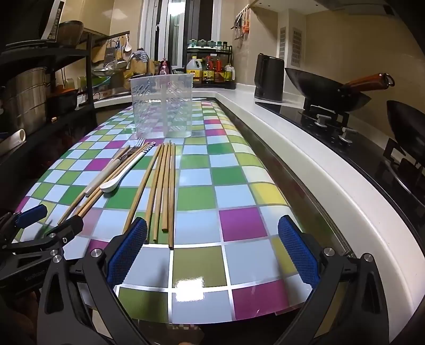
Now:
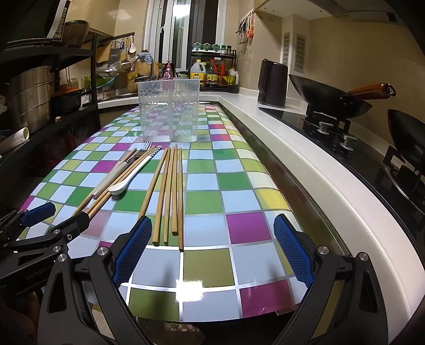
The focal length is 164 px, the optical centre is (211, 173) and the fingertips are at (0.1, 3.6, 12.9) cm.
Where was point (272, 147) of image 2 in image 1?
[270, 141]
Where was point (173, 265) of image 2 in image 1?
[163, 264]
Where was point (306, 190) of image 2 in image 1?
[305, 185]
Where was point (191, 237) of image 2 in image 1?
[182, 234]
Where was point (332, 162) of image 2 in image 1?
[332, 156]
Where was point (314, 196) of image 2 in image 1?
[313, 191]
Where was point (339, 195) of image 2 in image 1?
[340, 189]
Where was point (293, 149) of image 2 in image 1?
[291, 143]
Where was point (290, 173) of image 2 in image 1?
[287, 167]
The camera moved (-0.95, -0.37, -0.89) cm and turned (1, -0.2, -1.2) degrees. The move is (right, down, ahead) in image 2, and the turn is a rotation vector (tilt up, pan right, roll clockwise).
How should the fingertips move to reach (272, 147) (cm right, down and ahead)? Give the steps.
Match in image 1: (270, 141)
Lens distortion: small
With the camera's turn undone = (270, 141) rotated by (-1, 0.2, 1.2) degrees = (271, 145)
Parallax in y = 145 − 147 = -2 px, too small to triangulate
Estimated depth ≈ 32.8 cm
Right of the camera ≈ 13.0 cm
Down from the camera ≈ -5.6 cm
From the fingertips = (right, down, depth) − fingertips = (13.0, -5.6, 32.8) − (0.1, 3.6, 12.9) = (12.9, -9.2, 19.9) cm
Between the fingers? no
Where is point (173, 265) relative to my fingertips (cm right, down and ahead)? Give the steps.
Match in image 1: (163, 264)
Lens distortion: too large to triangulate
Estimated depth ≈ 14.0 cm
Right of the camera ≈ -3.8 cm
Down from the camera ≈ 9.0 cm
From the fingertips = (right, down, depth) − fingertips = (-3.8, 9.0, 14.0) − (0.1, 3.6, 12.9) = (-3.9, 5.4, 1.1) cm
Between the fingers? no
